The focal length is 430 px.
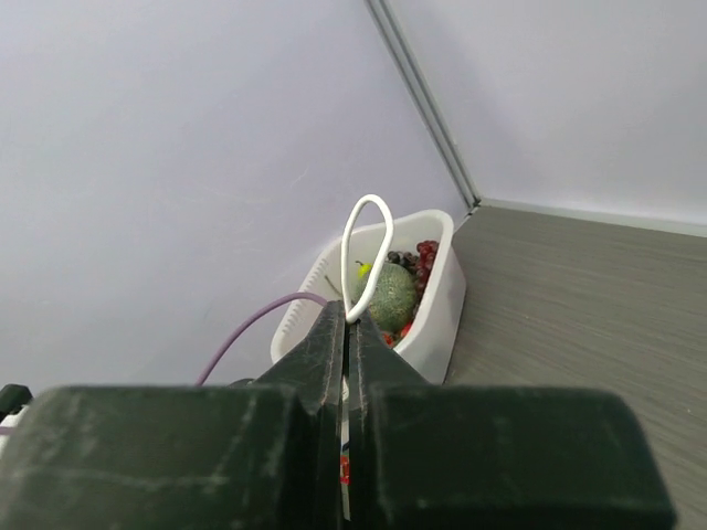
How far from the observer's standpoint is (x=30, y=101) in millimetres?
582

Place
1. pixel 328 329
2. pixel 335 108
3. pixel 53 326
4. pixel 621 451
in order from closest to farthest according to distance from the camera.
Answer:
pixel 621 451 → pixel 328 329 → pixel 53 326 → pixel 335 108

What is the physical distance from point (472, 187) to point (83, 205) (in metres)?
0.769

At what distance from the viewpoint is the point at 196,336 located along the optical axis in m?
0.777

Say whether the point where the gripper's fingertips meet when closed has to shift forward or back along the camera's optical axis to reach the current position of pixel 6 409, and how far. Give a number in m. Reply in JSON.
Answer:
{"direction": "forward", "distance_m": 0.254}

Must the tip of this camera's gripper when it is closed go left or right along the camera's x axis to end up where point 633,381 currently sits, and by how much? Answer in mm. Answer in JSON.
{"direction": "right", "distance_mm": 340}

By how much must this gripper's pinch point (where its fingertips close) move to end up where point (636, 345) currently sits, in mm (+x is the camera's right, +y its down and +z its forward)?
(363, 85, 398)

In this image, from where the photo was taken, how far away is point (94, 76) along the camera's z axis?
61.2 centimetres

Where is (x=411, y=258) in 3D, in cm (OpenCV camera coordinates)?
(10.6, -1.1, 81.3)

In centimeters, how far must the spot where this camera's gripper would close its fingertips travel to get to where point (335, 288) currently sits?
69.8

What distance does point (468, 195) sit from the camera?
100.8 centimetres

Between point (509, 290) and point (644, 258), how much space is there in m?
0.200

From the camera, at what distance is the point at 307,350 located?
101 mm

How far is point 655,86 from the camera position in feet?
1.817

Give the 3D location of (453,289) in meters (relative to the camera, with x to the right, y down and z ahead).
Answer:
(0.160, 0.041, 0.705)

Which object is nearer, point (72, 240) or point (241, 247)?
point (72, 240)

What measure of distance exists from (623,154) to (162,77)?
714 mm

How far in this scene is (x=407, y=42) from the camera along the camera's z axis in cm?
82.4

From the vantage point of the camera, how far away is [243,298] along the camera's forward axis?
2.642 feet

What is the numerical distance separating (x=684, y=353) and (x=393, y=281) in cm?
40.5

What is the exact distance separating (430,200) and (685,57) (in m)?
0.525

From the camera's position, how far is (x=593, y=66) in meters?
0.594

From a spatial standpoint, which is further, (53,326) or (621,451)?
(53,326)

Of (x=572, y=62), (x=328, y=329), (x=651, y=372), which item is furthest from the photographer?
(x=572, y=62)

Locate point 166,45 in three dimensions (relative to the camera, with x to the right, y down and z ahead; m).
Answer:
(-0.286, -0.331, 0.647)

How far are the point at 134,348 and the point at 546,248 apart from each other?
2.400ft
